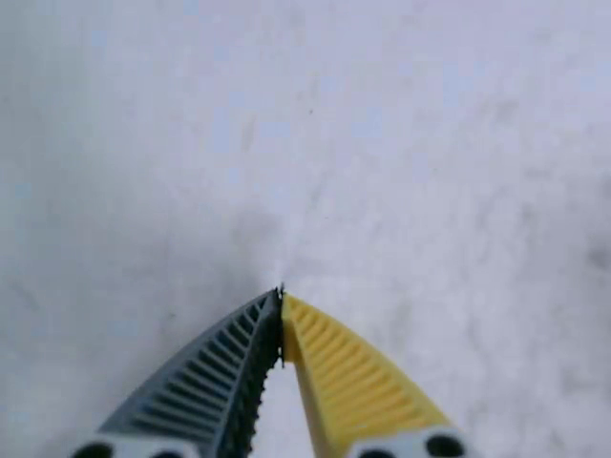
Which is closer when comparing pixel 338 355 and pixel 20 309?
pixel 338 355

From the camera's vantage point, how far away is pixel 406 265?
0.146m

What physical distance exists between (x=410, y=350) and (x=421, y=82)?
0.093 meters

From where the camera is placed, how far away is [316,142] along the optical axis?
0.149 meters

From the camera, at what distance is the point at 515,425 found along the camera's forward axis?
14.3 cm

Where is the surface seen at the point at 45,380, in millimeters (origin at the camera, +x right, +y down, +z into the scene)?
(-84, 49, 139)

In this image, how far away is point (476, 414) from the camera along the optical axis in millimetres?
143

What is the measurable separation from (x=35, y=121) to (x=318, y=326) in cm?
11.8

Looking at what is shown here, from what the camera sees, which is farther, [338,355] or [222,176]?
[222,176]

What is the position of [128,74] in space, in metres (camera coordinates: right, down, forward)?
(-0.061, -0.053, 0.149)

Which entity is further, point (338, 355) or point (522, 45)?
point (522, 45)

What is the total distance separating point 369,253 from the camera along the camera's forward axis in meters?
0.146

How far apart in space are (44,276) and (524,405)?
0.164m

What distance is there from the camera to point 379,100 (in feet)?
0.497

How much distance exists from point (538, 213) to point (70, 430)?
171mm

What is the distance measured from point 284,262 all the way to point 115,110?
78mm

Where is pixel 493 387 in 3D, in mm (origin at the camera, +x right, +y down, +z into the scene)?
(62, 53, 144)

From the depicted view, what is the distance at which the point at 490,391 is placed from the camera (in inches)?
5.66

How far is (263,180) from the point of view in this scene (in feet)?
0.484

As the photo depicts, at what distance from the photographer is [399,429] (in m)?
0.080

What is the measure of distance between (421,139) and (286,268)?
0.065 metres
